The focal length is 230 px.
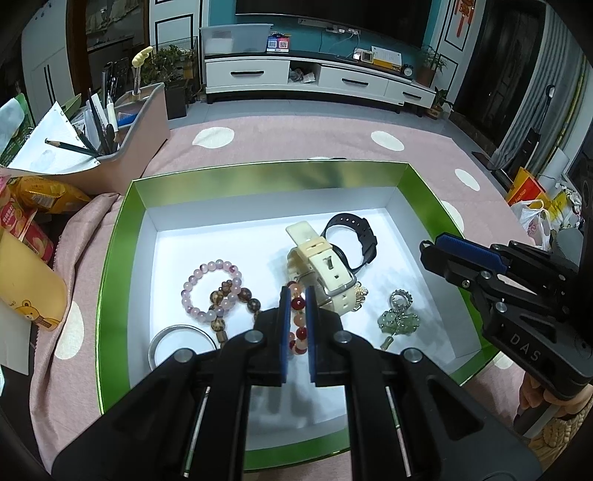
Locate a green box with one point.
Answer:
[118,236]

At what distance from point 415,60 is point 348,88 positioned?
3.081 feet

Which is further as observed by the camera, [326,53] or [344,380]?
[326,53]

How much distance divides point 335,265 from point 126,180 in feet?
0.905

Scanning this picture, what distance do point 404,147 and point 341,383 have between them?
0.454 m

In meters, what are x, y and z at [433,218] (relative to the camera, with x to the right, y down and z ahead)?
(0.135, -0.016, 0.196)

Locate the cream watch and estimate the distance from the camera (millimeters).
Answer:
[326, 266], 148 millimeters

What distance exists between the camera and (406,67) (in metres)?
1.522

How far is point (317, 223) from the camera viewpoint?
0.799 ft

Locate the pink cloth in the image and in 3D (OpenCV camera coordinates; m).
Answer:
(296, 140), at (0.000, -0.155, 0.353)

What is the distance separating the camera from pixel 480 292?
9.2 centimetres

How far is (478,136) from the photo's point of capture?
181.0cm

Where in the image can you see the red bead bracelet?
[298,326]

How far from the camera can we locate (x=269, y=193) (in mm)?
211

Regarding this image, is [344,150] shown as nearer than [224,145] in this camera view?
No

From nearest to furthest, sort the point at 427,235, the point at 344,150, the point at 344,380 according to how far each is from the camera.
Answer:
the point at 344,380 → the point at 427,235 → the point at 344,150

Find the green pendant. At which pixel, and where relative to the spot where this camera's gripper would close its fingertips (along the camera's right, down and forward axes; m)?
(400, 322), offset (0.092, 0.042, 0.045)

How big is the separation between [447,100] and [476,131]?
1.646 ft

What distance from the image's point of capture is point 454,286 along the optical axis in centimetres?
17.3

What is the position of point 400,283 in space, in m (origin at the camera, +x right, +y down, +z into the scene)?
(0.106, 0.050, 0.212)

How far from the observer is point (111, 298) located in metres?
0.107

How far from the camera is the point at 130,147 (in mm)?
221
